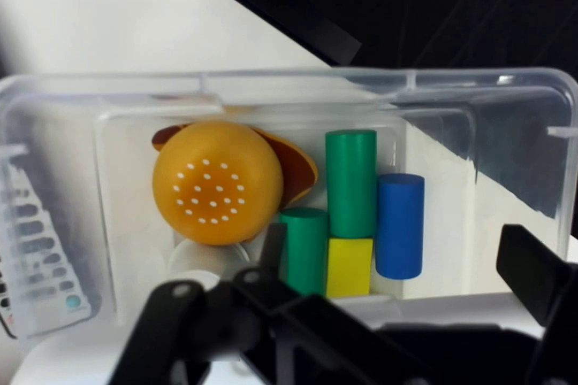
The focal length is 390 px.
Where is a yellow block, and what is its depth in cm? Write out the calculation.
Position in the image: (348, 268)
Opposite edges: (327, 267), (371, 269)
Size in pixels = sqrt((371 - 327)^2 + (269 - 267)^2) = 44 px
Physical size: about 2.7 cm
Depth = focal length * physical size / size in pixels = 390 * 2.7 / 44 = 23.9 cm
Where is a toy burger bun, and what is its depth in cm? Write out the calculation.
Position in the image: (219, 182)
Opposite edges: (152, 183), (282, 183)
Size in pixels = 282 - 152 = 130 px
Physical size: about 6.7 cm
Depth = focal length * physical size / size in pixels = 390 * 6.7 / 130 = 20.1 cm
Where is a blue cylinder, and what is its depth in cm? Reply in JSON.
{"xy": [399, 228], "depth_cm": 23.3}
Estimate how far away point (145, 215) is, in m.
0.235
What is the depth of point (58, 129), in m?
0.216
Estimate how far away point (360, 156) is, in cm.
21.9
